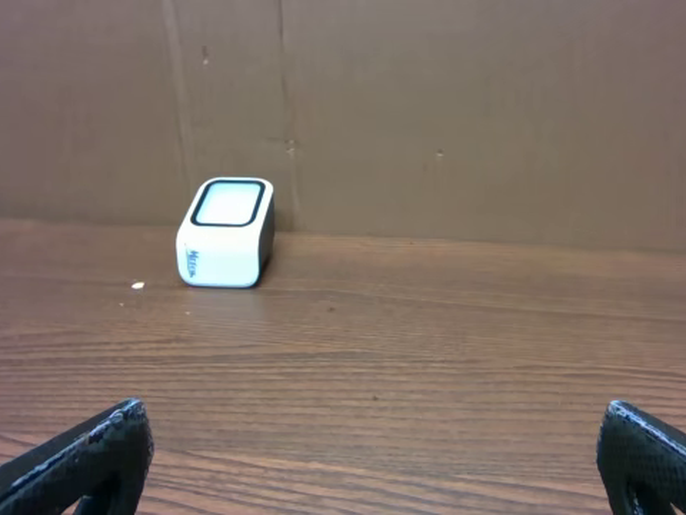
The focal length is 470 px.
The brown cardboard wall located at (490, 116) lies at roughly fifty-six centimetres from the camera.
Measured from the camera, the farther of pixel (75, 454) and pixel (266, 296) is pixel (266, 296).
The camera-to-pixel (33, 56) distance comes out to sixty-two centimetres.
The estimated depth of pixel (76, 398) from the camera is thirty-seven centimetres.
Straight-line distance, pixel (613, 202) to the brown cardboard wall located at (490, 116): twenty centimetres.
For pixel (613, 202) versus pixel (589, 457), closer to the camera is pixel (589, 457).
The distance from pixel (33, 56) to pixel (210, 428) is fifty-seven centimetres.
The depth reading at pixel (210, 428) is thirty-four centimetres.
